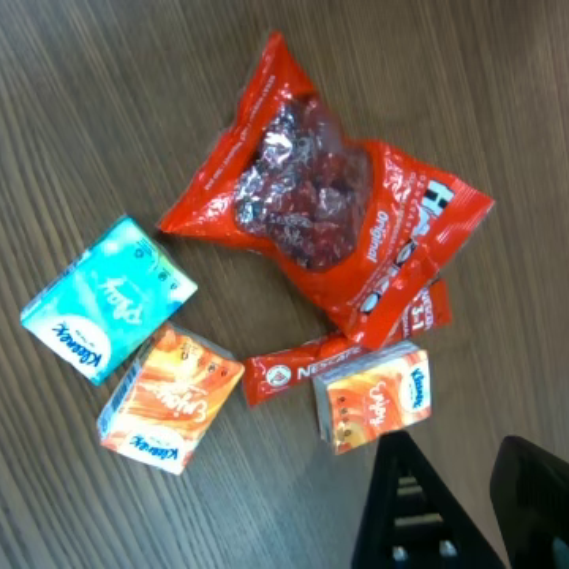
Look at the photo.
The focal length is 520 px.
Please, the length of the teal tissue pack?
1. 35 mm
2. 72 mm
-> 2
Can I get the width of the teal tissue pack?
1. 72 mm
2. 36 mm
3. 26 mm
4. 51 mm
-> 4
